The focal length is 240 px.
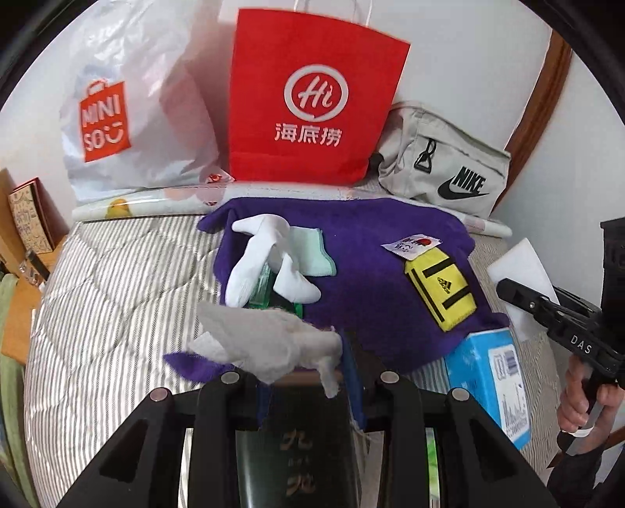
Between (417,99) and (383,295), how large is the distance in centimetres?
41.3

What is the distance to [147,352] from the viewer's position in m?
0.188

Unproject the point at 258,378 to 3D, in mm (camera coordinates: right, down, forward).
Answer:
(-18, 38, 78)

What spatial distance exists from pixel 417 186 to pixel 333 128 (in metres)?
0.177

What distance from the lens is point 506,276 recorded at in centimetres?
15.8

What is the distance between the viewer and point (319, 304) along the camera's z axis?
25.0cm

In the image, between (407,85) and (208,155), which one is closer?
(208,155)

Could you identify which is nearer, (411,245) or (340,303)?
(340,303)

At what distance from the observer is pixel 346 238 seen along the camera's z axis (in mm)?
315

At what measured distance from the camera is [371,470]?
0.530ft

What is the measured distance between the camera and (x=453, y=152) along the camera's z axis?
328mm

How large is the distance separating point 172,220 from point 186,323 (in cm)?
15.4

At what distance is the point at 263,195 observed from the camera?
28.8 centimetres

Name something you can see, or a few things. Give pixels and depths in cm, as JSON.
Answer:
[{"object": "purple towel", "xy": [371, 250], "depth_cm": 31.2}]

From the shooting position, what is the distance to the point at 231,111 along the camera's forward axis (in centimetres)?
25.8

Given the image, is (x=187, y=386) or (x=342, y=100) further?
(x=342, y=100)

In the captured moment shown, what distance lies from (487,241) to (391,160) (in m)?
0.293

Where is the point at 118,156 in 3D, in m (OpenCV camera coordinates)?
(-0.230, -0.140, 0.196)
